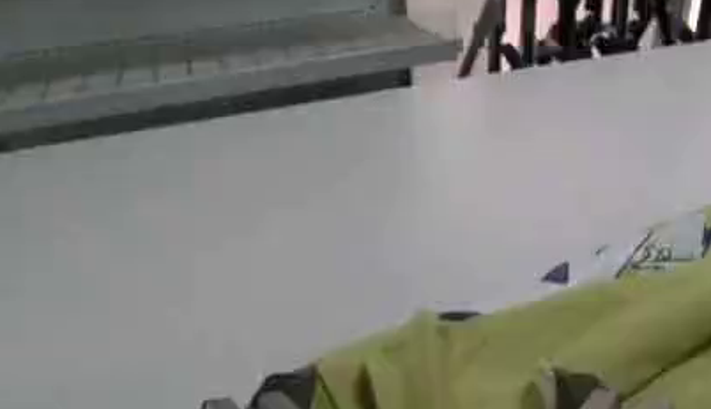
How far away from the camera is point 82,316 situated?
30.5 cm

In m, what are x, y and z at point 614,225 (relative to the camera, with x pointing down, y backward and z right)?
(0.013, -0.334, 0.153)

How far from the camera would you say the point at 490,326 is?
236 mm

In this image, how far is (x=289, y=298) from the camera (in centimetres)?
30.1

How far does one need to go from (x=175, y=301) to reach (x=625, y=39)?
1.330 meters

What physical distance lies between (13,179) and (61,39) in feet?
2.869

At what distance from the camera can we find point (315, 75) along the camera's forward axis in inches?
40.83

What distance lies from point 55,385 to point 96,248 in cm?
12.5

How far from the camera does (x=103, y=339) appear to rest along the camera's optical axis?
285 mm

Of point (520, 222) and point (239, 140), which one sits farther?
point (239, 140)

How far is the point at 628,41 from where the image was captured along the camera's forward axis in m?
1.380

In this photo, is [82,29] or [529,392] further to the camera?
[82,29]

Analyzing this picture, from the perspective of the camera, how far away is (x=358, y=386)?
215 millimetres

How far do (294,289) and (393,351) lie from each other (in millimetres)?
95

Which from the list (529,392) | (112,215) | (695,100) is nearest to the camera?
(529,392)

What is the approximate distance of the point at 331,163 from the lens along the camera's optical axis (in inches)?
18.06

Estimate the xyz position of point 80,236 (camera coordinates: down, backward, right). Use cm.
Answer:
(2.1, -38.6, -17.6)

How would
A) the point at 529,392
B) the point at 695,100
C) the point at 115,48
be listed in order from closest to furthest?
the point at 529,392, the point at 695,100, the point at 115,48

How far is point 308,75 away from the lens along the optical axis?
103.6 cm

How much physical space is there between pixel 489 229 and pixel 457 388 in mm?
146

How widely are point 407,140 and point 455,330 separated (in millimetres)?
274

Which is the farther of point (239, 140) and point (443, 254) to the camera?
point (239, 140)

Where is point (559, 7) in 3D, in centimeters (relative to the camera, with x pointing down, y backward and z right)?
(-39.1, -115.9, 40.9)
